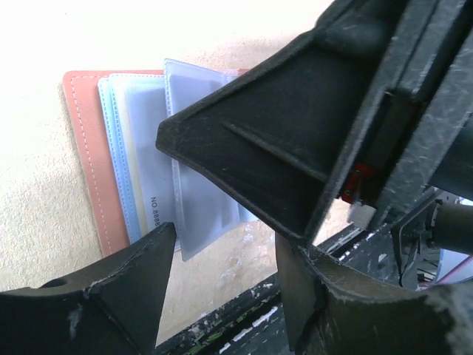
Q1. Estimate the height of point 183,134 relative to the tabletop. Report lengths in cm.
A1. It's 4.7 cm up.

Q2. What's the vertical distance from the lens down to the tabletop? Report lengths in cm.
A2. The camera is at 15.8 cm.

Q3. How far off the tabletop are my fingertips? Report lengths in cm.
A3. The tips are 3.8 cm up.

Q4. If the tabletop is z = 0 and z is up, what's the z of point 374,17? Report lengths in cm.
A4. Its height is 11.6 cm.

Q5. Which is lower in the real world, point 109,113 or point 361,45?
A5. Point 109,113 is lower.

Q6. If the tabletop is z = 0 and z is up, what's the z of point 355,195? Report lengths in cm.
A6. Its height is 10.3 cm.

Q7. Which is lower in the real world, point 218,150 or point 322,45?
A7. It's point 218,150.

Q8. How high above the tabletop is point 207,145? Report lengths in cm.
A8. It's 5.7 cm up.

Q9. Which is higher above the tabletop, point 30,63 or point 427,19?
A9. Point 427,19 is higher.

